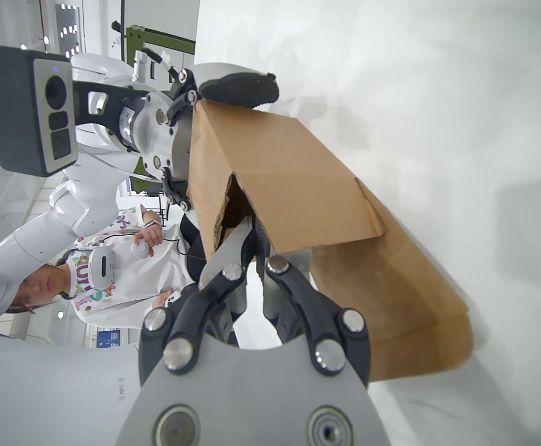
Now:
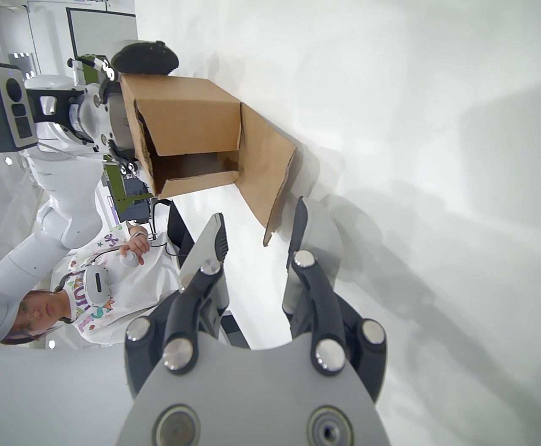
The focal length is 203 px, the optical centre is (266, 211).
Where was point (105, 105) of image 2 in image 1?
[170, 127]
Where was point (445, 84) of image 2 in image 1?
out of view
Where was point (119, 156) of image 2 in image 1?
[173, 191]
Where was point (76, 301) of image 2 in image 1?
[78, 279]
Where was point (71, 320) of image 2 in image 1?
[69, 296]
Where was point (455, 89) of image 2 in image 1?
out of view
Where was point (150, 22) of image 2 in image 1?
[220, 16]
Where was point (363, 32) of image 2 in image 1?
out of view
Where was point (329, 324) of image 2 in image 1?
on the gripper
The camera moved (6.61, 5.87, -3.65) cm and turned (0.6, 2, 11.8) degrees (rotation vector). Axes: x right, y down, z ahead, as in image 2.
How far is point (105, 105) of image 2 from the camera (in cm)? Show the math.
Same point in image 1: (170, 127)
Lens distortion: too large to triangulate
Depth by eye ~ 19.2 cm
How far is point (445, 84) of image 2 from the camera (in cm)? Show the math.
Same point in image 1: out of view, so can't triangulate
Depth by eye ~ 6.2 cm
